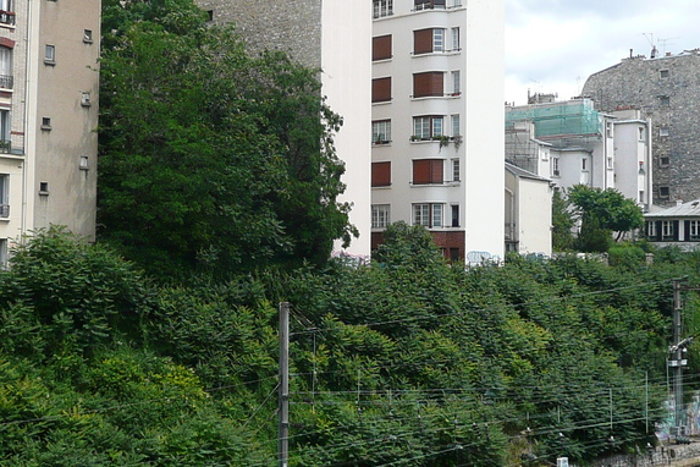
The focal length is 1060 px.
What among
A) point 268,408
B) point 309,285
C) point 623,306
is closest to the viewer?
point 268,408

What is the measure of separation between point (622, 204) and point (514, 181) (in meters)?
14.9

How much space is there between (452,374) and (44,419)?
17.8 metres

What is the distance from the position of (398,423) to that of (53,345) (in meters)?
11.5

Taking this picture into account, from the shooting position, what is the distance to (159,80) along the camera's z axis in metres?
42.3

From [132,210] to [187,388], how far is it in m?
10.5

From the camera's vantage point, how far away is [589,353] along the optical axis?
47656 millimetres

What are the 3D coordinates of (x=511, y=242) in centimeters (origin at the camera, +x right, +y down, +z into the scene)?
(998, 55, 6542)

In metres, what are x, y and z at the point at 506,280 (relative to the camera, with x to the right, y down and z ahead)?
(7.65, 2.29, 51.80)

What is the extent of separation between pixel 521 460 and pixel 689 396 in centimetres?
1597

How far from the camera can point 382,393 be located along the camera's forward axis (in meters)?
39.0

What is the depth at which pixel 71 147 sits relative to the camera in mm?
41766

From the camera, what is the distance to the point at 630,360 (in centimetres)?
5285

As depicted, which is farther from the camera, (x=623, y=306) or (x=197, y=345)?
(x=623, y=306)

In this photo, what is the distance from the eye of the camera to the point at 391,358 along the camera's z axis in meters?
41.2

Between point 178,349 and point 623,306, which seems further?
point 623,306

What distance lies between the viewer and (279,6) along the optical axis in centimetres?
5300

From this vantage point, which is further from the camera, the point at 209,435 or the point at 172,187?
the point at 172,187

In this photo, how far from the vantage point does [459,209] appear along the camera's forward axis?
5776 centimetres

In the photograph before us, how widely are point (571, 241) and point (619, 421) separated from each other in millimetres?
32186

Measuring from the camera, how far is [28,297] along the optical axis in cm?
3518

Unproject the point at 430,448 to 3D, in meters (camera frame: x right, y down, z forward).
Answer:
(2.65, 7.02, 34.94)

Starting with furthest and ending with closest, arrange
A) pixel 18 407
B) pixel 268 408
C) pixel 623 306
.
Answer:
pixel 623 306 > pixel 268 408 > pixel 18 407
